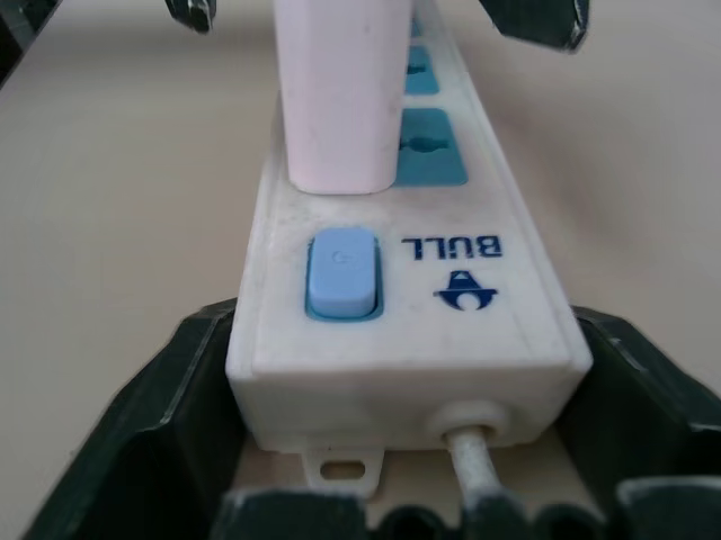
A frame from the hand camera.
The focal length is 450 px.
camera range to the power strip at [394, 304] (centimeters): 7
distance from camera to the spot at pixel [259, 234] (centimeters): 9
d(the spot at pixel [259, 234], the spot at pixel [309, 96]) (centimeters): 3
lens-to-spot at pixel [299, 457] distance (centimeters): 9
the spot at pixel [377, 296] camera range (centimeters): 7
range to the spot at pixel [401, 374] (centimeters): 7
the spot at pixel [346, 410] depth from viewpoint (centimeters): 7
